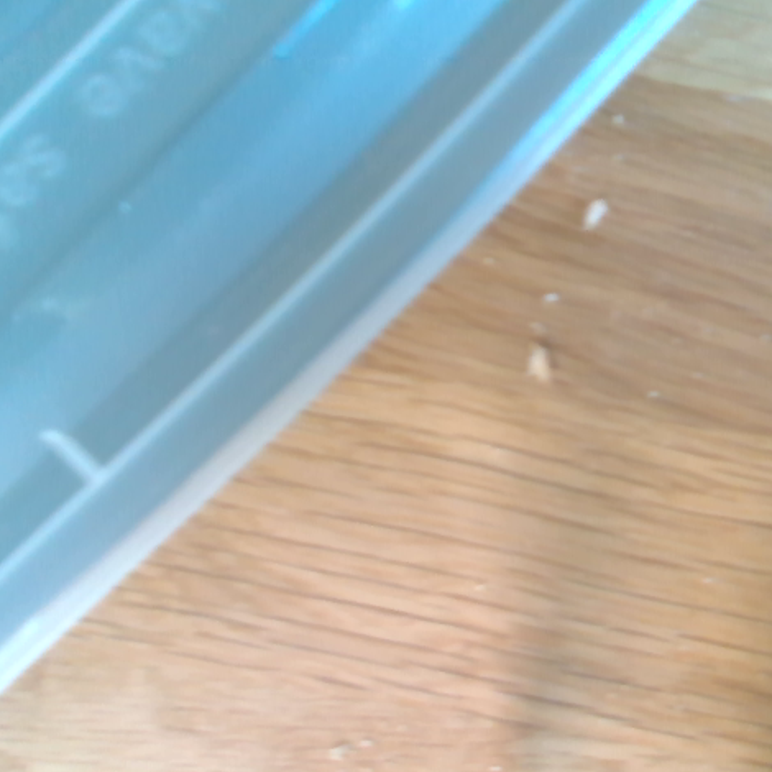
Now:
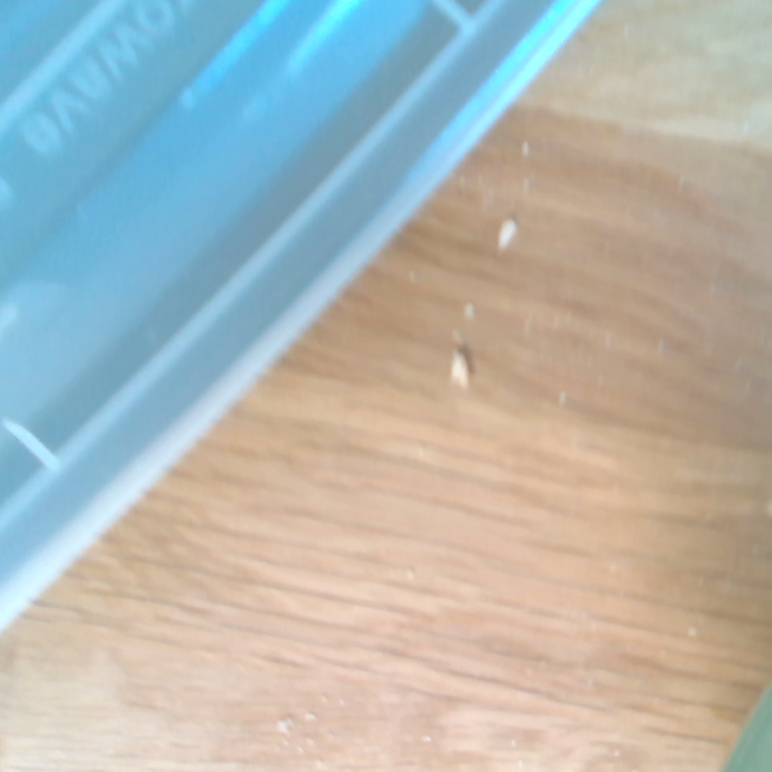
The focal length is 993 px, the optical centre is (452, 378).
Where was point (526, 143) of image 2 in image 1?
[618, 115]
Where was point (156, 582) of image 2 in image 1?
[200, 594]
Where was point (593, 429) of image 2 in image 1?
[686, 430]
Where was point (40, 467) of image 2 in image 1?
[83, 482]
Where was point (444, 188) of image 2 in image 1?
hidden
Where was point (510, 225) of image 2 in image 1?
[598, 205]
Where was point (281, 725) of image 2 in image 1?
[334, 752]
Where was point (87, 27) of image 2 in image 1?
out of view
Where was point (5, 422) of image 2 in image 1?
[43, 434]
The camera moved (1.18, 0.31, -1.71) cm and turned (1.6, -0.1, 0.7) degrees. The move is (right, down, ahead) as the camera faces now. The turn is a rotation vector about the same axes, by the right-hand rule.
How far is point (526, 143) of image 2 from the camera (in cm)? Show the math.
Match in image 1: (618, 115)
Lens distortion: small
With the camera's turn undone = (618, 115) rotated by (-1.6, 0.1, -0.7) degrees = (616, 142)
Shift in x = 616 - 526 = 90 px
Pixels from centre = 616 - 452 = 164 px
Depth = (focal length · move right - pixels from centre · move ahead) / shift = (993 · 1.18 - 164 · (-1.71)) / 90 = (1171.74 - (-280.44)) / 90 = 1452.18 / 90 = 16.1 cm
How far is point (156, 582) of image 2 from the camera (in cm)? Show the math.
Match in image 1: (200, 594)
Lens distortion: small
With the camera's turn undone = (200, 594) rotated by (-1.6, 0.1, -0.7) degrees = (203, 626)
Shift in x = 203 - 156 = 47 px
Pixels from centre = 203 - 452 = -249 px
Depth = (focal length · move right - pixels from centre · move ahead) / shift = (993 · 1.18 - (-249) · (-1.71)) / 47 = (1171.74 - 425.79) / 47 = 745.95 / 47 = 15.9 cm
